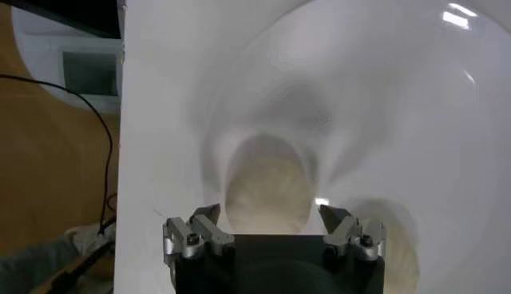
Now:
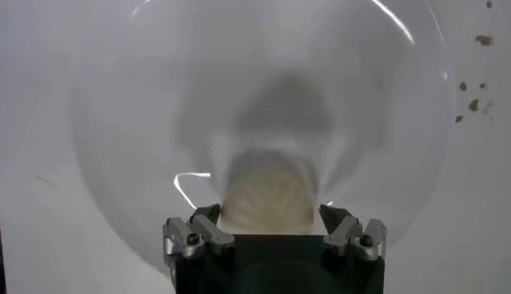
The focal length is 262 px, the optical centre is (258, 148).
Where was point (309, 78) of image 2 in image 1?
[415, 135]
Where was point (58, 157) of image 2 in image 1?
[173, 192]
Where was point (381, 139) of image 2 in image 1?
[482, 195]
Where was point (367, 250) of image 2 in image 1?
on the gripper
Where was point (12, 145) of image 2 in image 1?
[134, 178]
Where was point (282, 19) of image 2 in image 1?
[395, 81]
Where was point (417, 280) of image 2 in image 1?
out of view
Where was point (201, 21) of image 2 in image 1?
[321, 80]
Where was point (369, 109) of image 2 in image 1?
[472, 166]
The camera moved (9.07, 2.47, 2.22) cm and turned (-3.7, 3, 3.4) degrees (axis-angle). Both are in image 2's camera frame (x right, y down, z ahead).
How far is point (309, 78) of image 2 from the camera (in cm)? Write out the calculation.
Match in image 1: (415, 135)
Lens distortion: small
Corrected for the turn = (415, 135) rotated by (3.7, -3, -3.4) degrees = (396, 110)
Shift in x = 396 - 309 = 87 px
Pixels from centre = 396 - 258 = 138 px
Depth = (focal length × move right - pixels from centre × move ahead) / shift = (262 × 9.07 - 138 × 2.22) / 87 = (2376.34 - 306.36) / 87 = 2069.98 / 87 = 23.8 cm
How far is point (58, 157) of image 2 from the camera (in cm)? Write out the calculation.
Match in image 1: (173, 192)
Lens distortion: small
Corrected for the turn = (173, 192) rotated by (3.7, -3, -3.4) degrees = (161, 181)
Shift in x = 161 - 58 = 103 px
Pixels from centre = 161 - 258 = -97 px
Depth = (focal length × move right - pixels from centre × move ahead) / shift = (262 × 9.07 - (-97) × 2.22) / 103 = (2376.34 - (-215.34)) / 103 = 2591.68 / 103 = 25.2 cm
